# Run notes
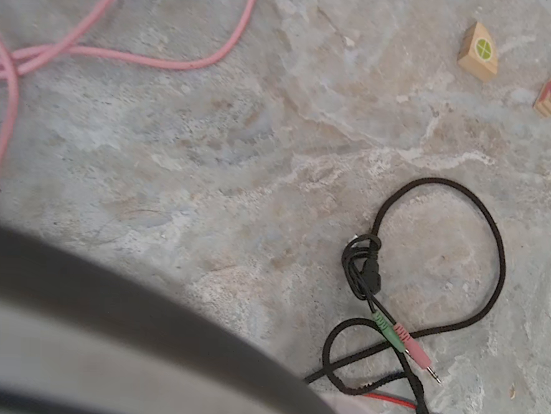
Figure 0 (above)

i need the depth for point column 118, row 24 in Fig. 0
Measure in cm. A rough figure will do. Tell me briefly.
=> Depth: 27 cm.
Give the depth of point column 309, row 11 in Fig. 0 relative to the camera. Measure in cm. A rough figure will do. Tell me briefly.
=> About 31 cm from the camera.
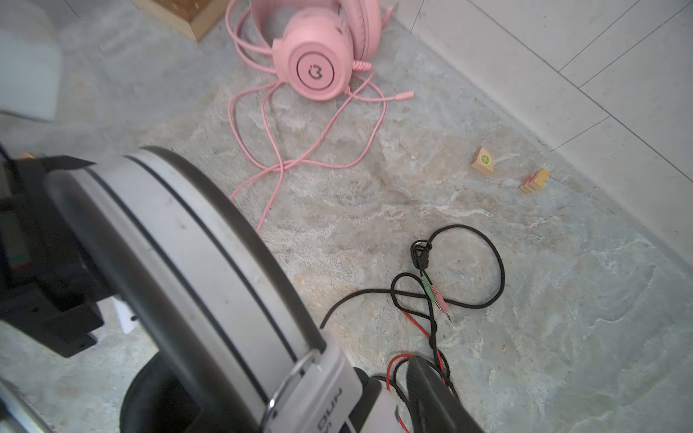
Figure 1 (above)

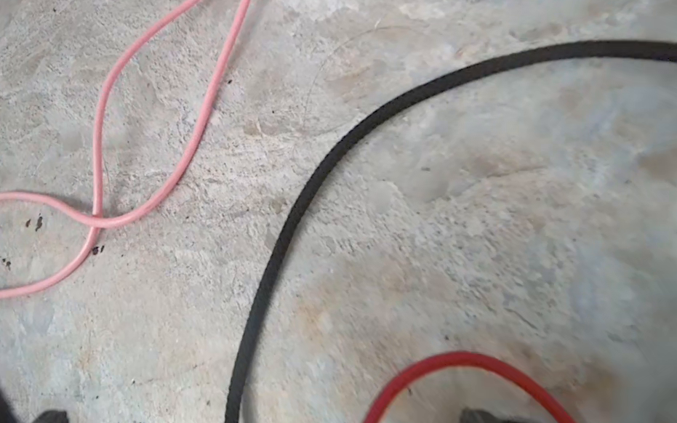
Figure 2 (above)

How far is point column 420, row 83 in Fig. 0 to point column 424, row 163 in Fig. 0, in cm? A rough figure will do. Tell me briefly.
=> Roughly 6 cm in a straight line.
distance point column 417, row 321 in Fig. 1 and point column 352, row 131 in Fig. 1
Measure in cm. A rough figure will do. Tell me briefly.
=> Around 28 cm, point to point.
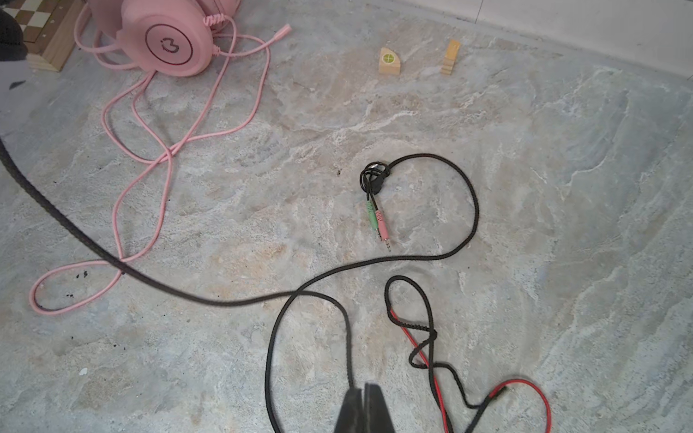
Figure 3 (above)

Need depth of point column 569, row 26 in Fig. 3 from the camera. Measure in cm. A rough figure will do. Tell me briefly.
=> 44 cm or so.
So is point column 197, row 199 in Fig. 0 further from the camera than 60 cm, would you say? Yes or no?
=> no
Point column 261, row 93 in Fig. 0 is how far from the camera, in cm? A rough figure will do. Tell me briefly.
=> The depth is 29 cm.
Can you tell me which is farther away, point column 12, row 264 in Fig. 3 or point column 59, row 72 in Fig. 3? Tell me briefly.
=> Point column 59, row 72 in Fig. 3, by depth.
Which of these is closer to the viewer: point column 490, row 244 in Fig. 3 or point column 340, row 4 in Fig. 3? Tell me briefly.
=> Closer: point column 490, row 244 in Fig. 3
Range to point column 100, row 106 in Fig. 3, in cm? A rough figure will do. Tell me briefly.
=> I'd say 46 cm.
